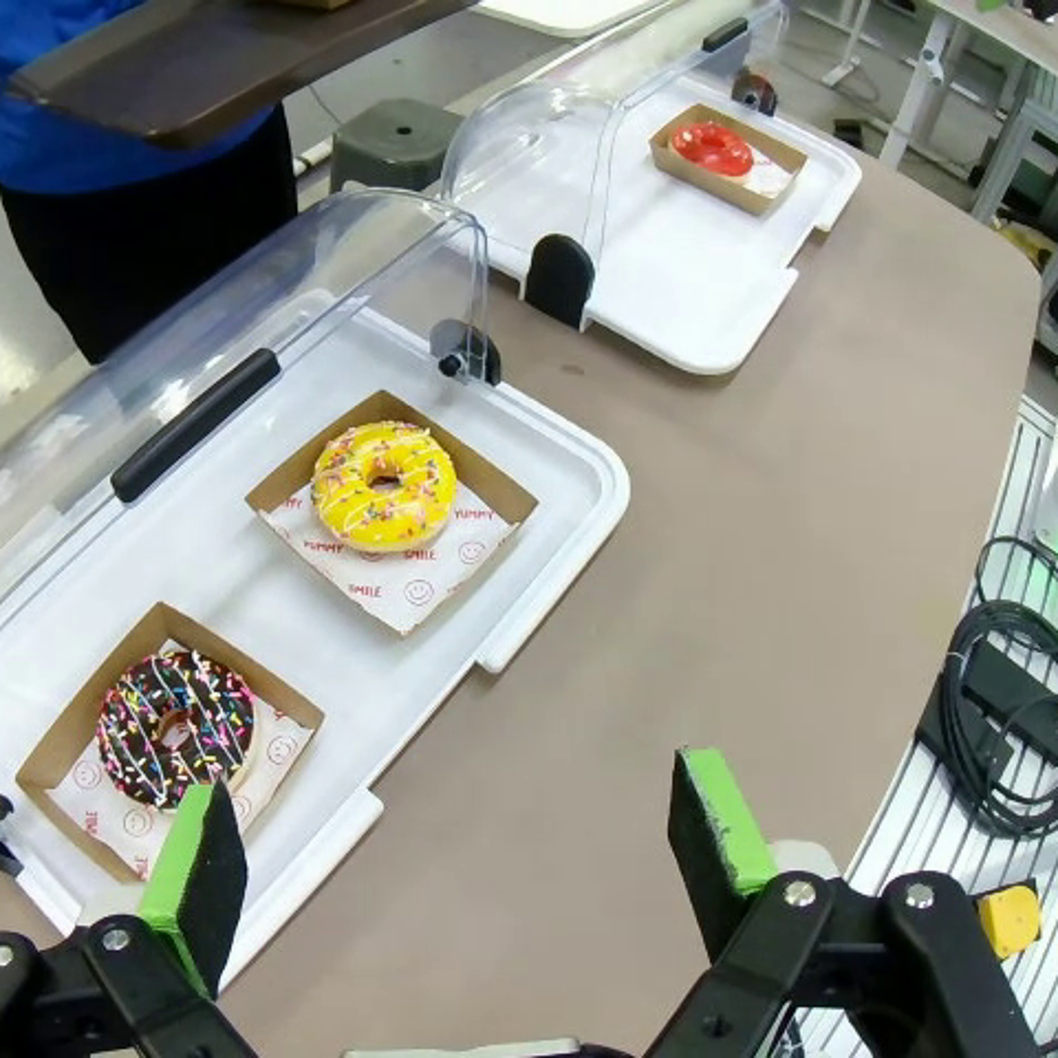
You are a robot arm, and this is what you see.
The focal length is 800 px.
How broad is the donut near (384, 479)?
9.0 cm
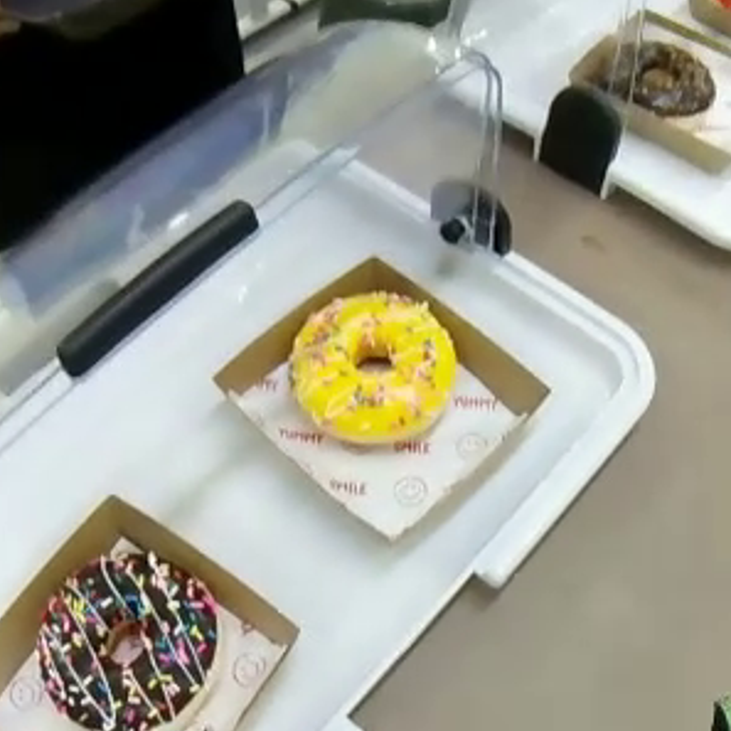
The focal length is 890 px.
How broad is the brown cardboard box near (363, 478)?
14.3 cm
